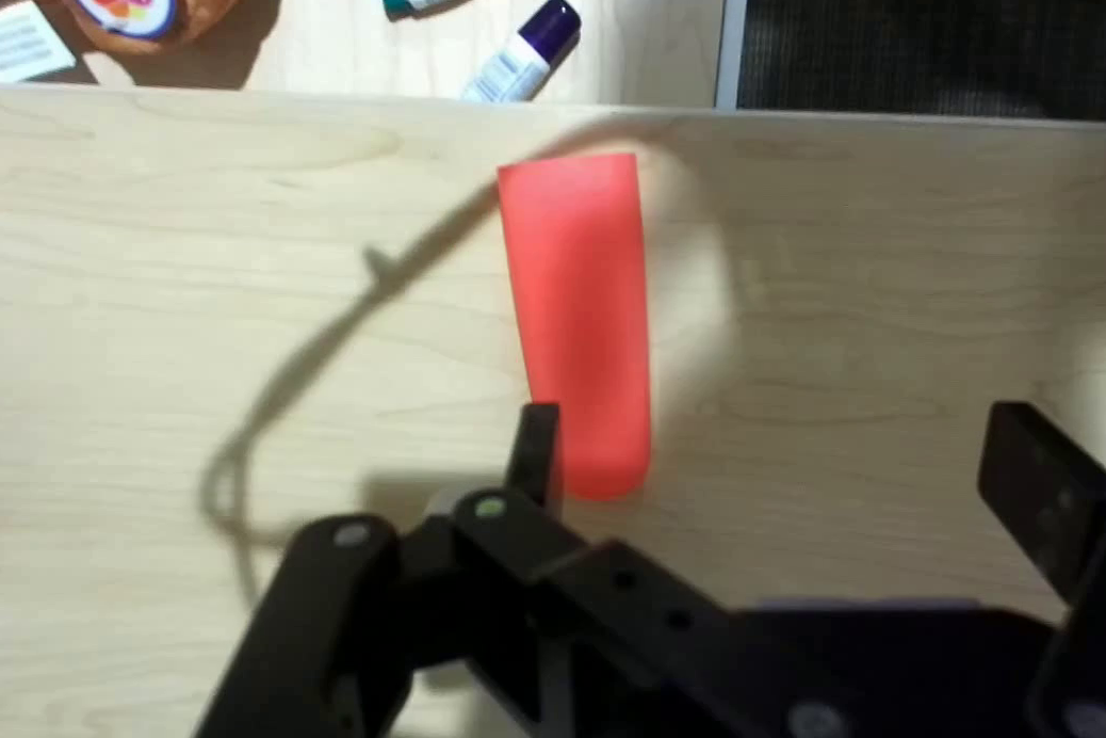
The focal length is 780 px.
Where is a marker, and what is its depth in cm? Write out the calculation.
Position in the image: (515, 73)
Endpoints: (507, 43), (544, 80)
Apparent size = √((544 - 507)² + (80 - 43)²) = 52 px
Actual size ≈ 1.9 cm
Depth = focal length × actual size / apparent size = 780 × 1.9 / 52 = 28.5 cm
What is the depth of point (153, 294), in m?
0.261
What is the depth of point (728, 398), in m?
0.260
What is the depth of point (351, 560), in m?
0.101
